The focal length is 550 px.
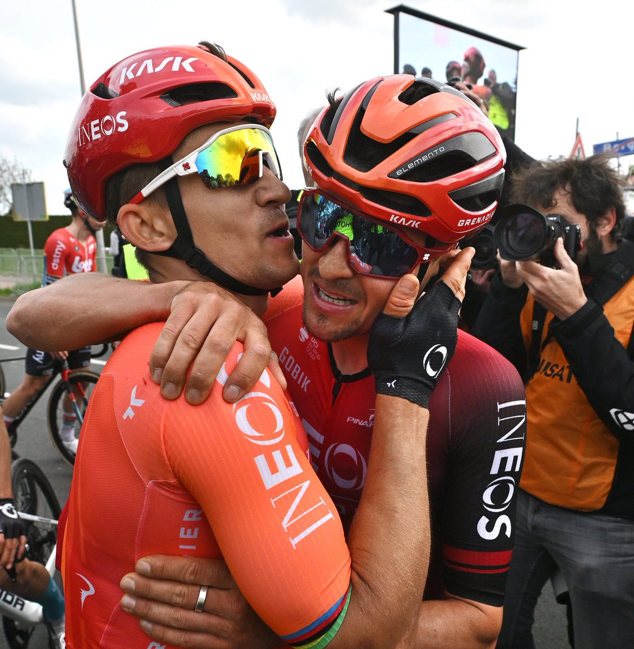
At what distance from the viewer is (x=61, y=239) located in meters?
7.03

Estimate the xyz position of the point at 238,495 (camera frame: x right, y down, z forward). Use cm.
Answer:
(-17, 37, 120)

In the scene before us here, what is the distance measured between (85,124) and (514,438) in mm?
1664

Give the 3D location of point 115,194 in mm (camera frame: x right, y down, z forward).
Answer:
(-685, -441, 1867)

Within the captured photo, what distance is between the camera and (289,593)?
1.18 metres

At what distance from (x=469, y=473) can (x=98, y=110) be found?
160cm

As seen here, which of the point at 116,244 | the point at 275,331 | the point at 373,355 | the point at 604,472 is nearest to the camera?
the point at 373,355

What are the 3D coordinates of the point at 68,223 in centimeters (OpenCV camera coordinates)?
(-1427, -580, 3153)

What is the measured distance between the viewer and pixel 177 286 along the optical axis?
1.57m

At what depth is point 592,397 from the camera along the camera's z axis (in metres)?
2.35

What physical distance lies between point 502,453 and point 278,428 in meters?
0.70

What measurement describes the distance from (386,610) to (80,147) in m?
1.66

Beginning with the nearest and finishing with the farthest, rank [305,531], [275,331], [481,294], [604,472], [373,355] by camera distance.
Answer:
[305,531] → [373,355] → [275,331] → [604,472] → [481,294]

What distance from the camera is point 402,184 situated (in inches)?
61.3

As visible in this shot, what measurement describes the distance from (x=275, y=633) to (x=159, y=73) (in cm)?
164

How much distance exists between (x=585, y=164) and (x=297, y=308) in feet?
5.98

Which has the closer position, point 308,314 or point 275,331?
point 308,314

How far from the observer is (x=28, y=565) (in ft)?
10.1

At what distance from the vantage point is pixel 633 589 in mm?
2391

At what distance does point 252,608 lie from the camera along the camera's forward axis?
4.51ft

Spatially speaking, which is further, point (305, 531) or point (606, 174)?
point (606, 174)

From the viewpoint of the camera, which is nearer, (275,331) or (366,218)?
(366,218)

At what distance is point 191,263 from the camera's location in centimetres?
179
